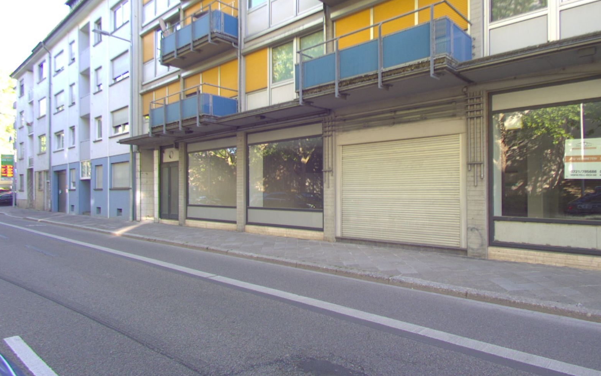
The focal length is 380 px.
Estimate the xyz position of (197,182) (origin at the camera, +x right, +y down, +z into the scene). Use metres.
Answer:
(-4.33, -0.22, 16.37)

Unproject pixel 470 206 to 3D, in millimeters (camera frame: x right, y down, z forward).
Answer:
(3574, 369, 7880)

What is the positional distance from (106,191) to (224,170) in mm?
8614

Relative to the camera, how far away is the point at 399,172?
915 cm

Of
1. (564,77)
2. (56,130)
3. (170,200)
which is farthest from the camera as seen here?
(56,130)

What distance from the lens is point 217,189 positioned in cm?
1708

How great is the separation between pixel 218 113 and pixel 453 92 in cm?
760

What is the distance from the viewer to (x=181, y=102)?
13.3m

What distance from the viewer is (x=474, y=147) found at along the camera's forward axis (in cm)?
776

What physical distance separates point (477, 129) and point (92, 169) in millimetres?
22430

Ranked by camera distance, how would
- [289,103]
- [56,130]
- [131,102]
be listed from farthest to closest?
[56,130], [131,102], [289,103]

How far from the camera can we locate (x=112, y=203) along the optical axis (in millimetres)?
21171

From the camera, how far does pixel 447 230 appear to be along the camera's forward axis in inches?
326

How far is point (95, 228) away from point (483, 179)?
1633 cm

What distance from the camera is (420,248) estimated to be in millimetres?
8715

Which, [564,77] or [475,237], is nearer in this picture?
[564,77]

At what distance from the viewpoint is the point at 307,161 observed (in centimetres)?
2130

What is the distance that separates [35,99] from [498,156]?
37.1 meters

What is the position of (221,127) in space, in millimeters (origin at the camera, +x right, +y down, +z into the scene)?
(-2728, -2033, 13282)

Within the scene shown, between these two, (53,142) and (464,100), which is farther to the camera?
(53,142)

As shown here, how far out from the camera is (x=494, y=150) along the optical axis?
7.58 m

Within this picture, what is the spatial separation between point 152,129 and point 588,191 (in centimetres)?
1965

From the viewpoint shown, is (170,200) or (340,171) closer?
(340,171)
